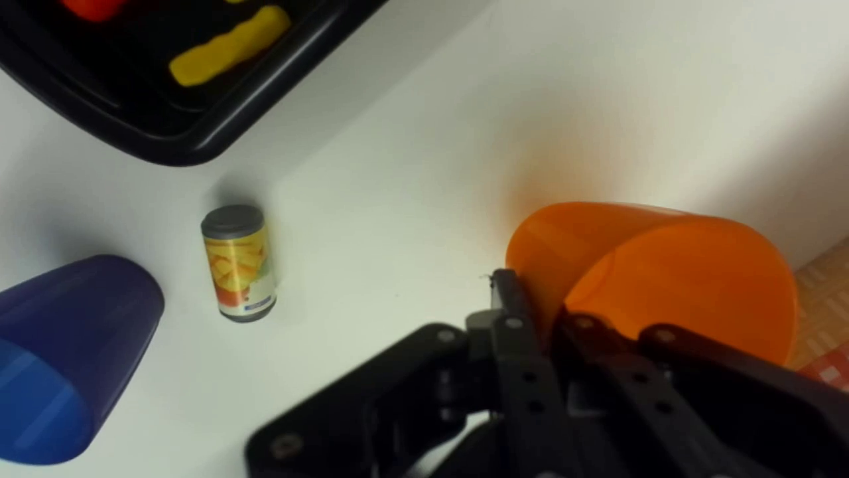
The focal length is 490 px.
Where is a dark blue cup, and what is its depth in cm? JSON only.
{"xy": [81, 314], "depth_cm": 21.1}
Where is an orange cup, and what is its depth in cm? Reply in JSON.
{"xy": [644, 266], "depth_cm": 19.4}
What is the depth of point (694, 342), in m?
0.12
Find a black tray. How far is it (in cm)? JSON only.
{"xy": [89, 65], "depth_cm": 19.3}
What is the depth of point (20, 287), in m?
0.21
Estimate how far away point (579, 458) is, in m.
0.07
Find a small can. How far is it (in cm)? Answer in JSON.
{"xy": [234, 231], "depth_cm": 21.7}
